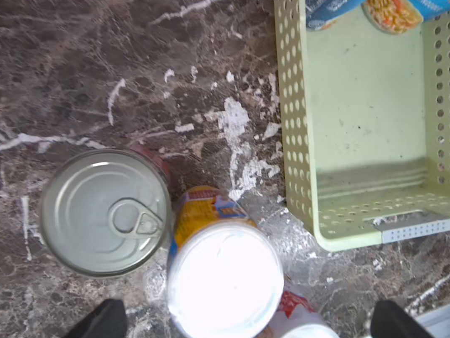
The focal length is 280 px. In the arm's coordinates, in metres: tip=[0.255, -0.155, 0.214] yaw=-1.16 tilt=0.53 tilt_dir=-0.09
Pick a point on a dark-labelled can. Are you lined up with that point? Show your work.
Dark-labelled can: pixel (104, 208)
Where the gripper would land: (218, 253)
Offset right in the picture ≈ -0.063 m
Offset up in the picture ≈ 0.020 m
Picture right, in the arm's axes = (cos(yaw), sin(yaw)) = (cos(-1.16), sin(-1.16)) = (0.399, -0.917)
Picture up, in the arm's axes = (-sin(yaw), cos(yaw)) = (0.917, 0.399)
Move = offset right × picture right + offset up × picture up = -0.063 × (0.399, -0.917) + 0.020 × (0.917, 0.399) = (-0.007, 0.066) m
Target = tip + move = (0.255, -0.155) + (-0.007, 0.066) = (0.248, -0.089) m
Length of the move = √((-0.007)² + 0.066²) = 0.066 m
Lined up (within 0.02 m)? 0.066 ≥ 0.02, so no
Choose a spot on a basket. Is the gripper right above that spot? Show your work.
Basket: pixel (392, 105)
Where the gripper would land: (218, 253)
Offset right in the picture ≈ 0.234 m
Offset up in the picture ≈ 0.102 m
Picture right, in the arm's axes = (cos(yaw), sin(yaw)) = (cos(-1.16), sin(-1.16)) = (0.399, -0.917)
Picture up, in the arm's axes = (-sin(yaw), cos(yaw)) = (0.917, 0.399)
Move = offset right × picture right + offset up × picture up = 0.234 × (0.399, -0.917) + 0.102 × (0.917, 0.399) = (0.187, -0.174) m
Target = tip + move = (0.255, -0.155) + (0.187, -0.174) = (0.442, -0.329) m
Length of the move = √(0.187² + (-0.174)²) = 0.255 m
Lined up (within 0.02 m)? 0.255 ≥ 0.02, so no
